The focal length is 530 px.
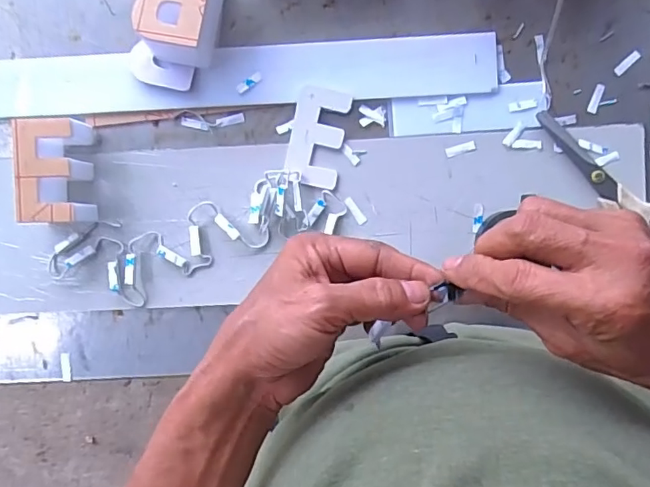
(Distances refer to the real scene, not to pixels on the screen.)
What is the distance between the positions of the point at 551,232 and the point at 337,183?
0.23 m

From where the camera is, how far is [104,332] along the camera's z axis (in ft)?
1.57

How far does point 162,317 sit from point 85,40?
25.4cm

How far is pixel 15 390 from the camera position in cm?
128.6

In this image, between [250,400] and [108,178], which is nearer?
[250,400]

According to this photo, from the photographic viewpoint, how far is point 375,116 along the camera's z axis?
45.5cm

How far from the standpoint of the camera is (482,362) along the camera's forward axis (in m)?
0.29

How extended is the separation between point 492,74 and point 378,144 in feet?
0.37

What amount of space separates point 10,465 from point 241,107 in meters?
1.24

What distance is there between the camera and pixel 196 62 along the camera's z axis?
457 millimetres

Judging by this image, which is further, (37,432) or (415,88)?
(37,432)

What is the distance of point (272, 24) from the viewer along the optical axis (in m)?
0.46

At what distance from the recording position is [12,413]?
4.246ft

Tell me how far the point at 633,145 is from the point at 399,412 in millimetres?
333

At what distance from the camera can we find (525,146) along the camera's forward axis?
44.5cm

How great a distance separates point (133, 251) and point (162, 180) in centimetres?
6.7

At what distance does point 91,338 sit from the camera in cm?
47.9

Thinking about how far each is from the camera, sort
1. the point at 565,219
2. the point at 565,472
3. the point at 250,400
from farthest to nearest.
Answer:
1. the point at 250,400
2. the point at 565,219
3. the point at 565,472

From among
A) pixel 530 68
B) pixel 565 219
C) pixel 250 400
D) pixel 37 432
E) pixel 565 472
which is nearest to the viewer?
pixel 565 472

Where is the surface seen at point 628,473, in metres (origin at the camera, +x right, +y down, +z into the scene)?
(0.132, 0.100, 0.223)

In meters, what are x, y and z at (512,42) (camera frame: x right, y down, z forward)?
(0.162, -0.174, 0.448)

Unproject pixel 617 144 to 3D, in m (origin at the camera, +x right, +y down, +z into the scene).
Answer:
(0.252, -0.086, 0.442)

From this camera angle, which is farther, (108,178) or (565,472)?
(108,178)
